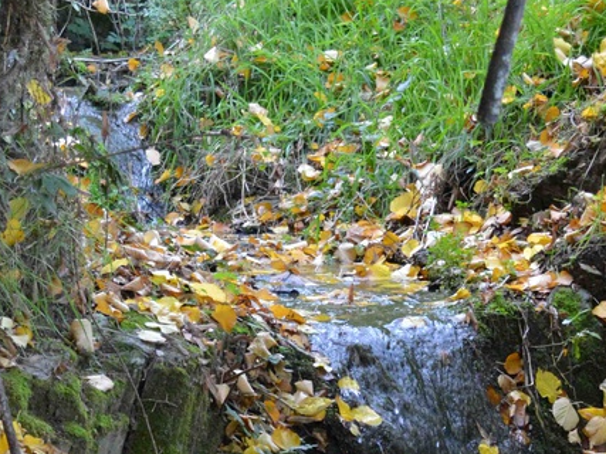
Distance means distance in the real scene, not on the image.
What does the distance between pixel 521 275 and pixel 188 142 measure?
113 inches

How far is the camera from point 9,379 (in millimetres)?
2907

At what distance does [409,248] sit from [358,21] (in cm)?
214

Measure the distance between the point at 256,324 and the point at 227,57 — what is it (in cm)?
371

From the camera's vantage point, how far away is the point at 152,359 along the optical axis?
332 cm

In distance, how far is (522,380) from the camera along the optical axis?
14.5 feet

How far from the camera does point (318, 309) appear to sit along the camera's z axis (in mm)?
4468

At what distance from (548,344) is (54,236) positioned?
81.3 inches

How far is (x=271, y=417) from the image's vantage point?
12.0 ft

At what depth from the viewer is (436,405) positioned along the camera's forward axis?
419 cm

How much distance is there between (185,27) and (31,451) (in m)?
5.65

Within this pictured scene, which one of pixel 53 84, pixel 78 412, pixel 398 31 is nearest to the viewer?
pixel 78 412

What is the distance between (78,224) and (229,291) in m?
0.80

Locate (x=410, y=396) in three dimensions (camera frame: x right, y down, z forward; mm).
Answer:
(377, 592, 4136)

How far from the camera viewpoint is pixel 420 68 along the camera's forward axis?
6464 mm

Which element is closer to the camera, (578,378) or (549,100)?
(578,378)

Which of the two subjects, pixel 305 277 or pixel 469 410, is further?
pixel 305 277

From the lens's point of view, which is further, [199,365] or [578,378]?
[578,378]

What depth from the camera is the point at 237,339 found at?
3.74 m

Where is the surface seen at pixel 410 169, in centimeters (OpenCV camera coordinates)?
(54, -29, 598)

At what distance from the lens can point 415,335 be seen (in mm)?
4331

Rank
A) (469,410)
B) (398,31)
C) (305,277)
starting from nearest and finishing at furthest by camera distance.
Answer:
(469,410) → (305,277) → (398,31)

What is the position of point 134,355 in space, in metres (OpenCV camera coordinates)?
(-0.46, 0.35, 3.29)
